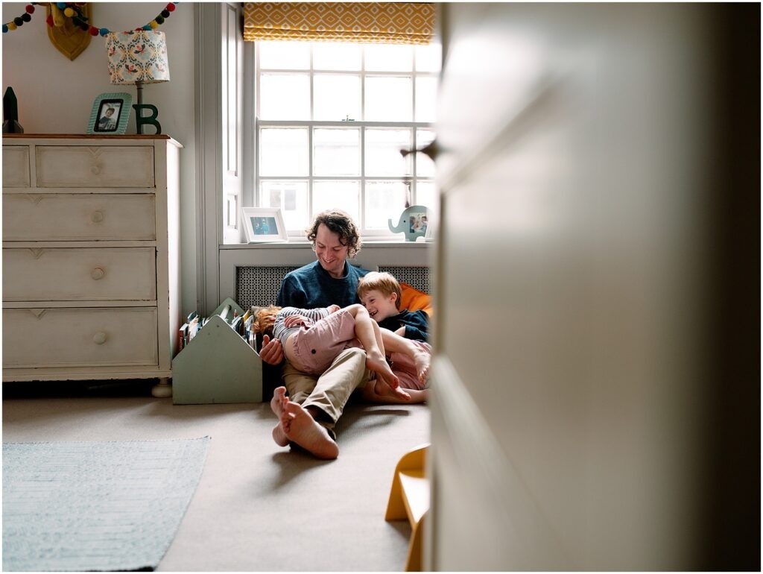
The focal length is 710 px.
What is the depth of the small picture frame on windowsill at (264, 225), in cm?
367.8
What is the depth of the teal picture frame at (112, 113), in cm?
323.0
